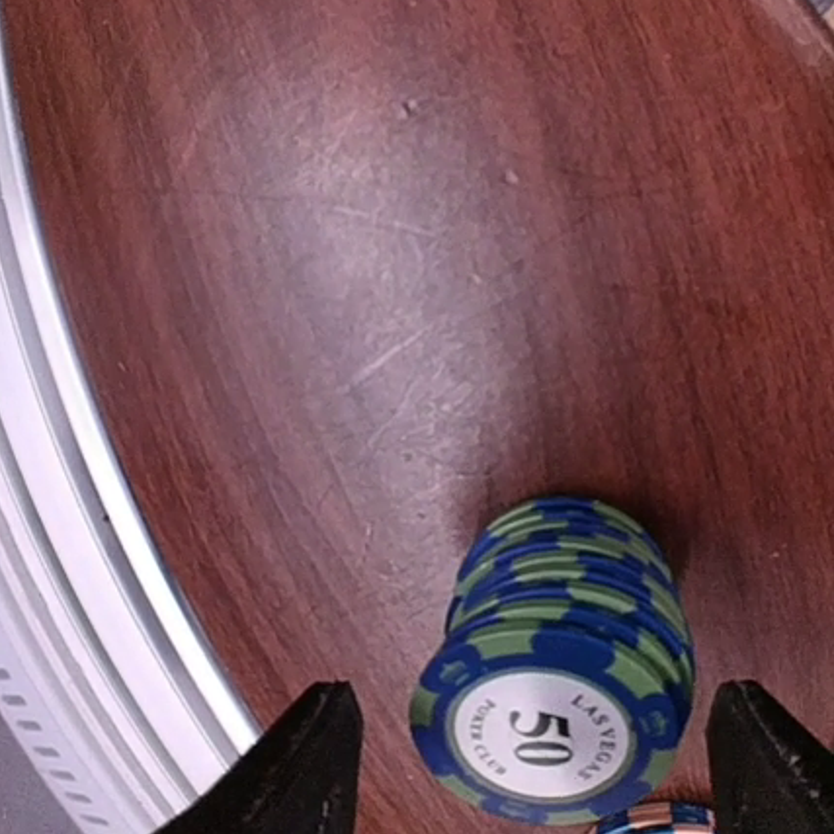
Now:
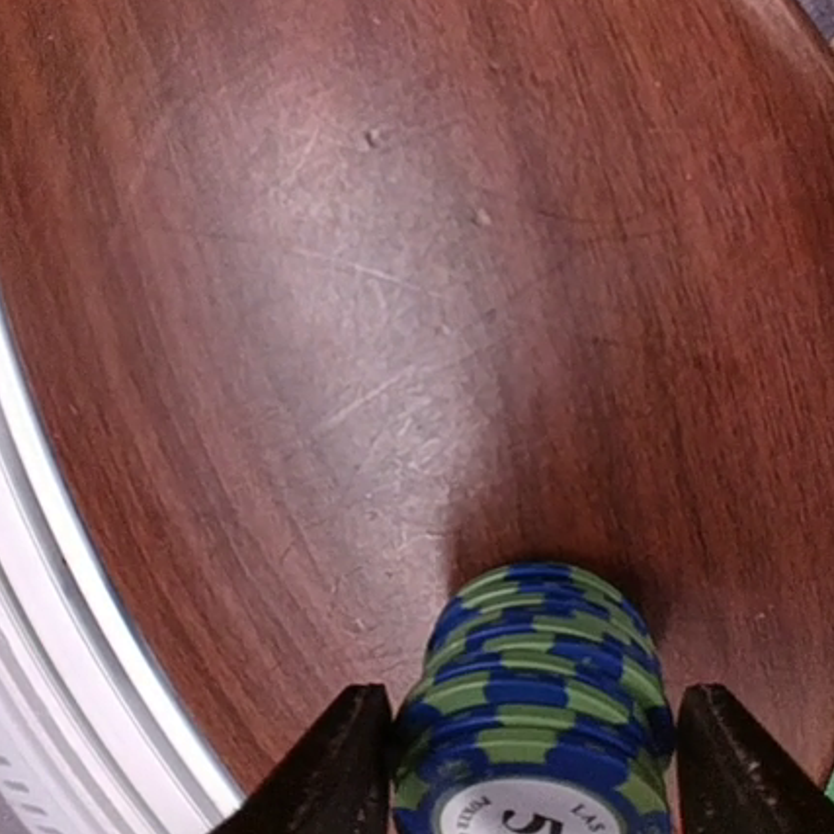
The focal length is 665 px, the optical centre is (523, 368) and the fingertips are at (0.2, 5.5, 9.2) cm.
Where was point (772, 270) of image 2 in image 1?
[776, 222]
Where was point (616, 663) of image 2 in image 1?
[634, 575]
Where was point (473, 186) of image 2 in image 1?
[502, 149]
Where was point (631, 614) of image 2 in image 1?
[651, 544]
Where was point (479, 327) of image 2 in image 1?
[508, 276]
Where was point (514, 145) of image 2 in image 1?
[539, 112]
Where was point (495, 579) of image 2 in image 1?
[521, 511]
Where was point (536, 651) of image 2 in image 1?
[560, 563]
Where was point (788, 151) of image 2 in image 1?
[787, 114]
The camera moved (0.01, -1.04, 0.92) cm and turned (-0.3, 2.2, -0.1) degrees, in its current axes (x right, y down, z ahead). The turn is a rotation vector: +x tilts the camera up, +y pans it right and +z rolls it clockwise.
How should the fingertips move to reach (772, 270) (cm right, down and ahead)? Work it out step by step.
In image 1: (776, 222)
Lens distortion: too large to triangulate
Estimated depth ~ 10.2 cm
Right of the camera ~ 4.0 cm
Down from the camera ~ -1.6 cm
Offset = (right, down, depth) - fingertips = (4.0, -1.6, 10.2) - (0.2, 5.5, 9.2) = (3.8, -7.1, 1.0) cm
Would the fingertips close on that exact spot? no
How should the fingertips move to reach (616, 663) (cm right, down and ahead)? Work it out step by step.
In image 1: (634, 575)
Lens distortion: too large to triangulate
Estimated depth ~ 8.5 cm
Right of the camera ~ 1.3 cm
Down from the camera ~ 4.1 cm
Offset = (right, down, depth) - fingertips = (1.3, 4.1, 8.5) - (0.2, 5.5, 9.2) = (1.1, -1.4, -0.7) cm
Would the fingertips close on that exact spot? maybe
